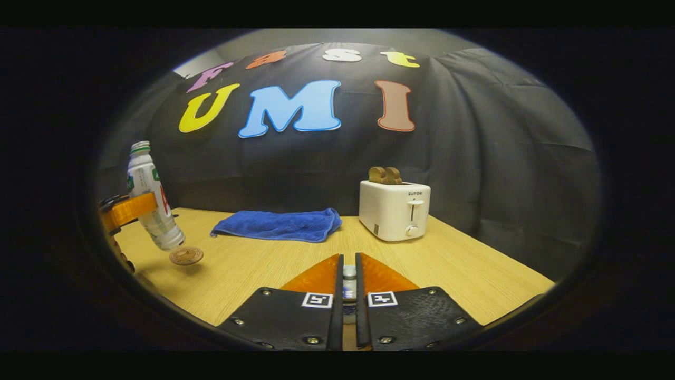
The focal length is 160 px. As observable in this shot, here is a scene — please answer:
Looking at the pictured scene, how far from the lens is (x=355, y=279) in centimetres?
10.4

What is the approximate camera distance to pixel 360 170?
54.3cm

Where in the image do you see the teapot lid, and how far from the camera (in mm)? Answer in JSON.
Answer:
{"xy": [349, 274], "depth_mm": 109}

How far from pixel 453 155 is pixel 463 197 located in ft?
0.652

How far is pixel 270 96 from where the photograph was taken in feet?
1.412

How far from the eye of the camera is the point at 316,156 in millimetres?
522

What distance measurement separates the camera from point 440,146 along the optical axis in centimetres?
49.8

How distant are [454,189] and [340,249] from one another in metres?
0.526

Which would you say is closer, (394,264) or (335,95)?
(394,264)

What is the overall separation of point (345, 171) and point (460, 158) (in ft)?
1.617

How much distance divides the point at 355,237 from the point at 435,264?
23.1 centimetres

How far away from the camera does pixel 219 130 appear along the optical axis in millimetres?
460

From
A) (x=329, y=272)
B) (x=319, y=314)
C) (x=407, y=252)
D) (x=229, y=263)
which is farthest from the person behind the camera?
(x=407, y=252)

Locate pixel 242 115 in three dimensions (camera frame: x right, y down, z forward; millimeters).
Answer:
(-389, -400, 451)

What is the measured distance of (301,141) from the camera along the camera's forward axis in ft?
1.647

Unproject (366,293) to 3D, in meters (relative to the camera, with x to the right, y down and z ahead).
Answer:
(0.016, 0.060, 0.077)

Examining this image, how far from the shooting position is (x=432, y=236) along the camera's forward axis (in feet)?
1.340
